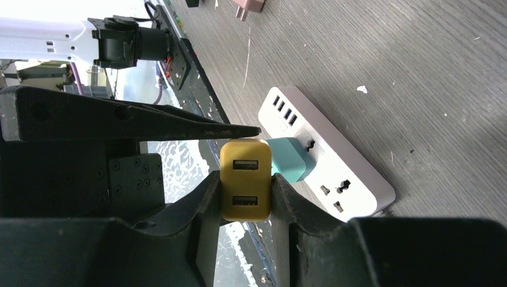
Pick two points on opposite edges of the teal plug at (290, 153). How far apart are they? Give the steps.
True size: about 4.3 cm
Endpoints: (288, 137), (295, 182)
Size in the image = sqrt((295 - 288)^2 + (182 - 137)^2) = 46 px
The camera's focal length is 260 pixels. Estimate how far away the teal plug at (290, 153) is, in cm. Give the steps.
Distance from the camera = focal length * true size / size in the image = 260 * 4.3 / 46 = 24.3 cm
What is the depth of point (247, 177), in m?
0.126
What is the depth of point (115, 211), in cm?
15.0
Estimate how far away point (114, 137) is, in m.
0.123
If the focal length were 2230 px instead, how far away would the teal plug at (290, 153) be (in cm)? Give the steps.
Distance from the camera = focal length * true size / size in the image = 2230 * 4.3 / 46 = 208.5 cm
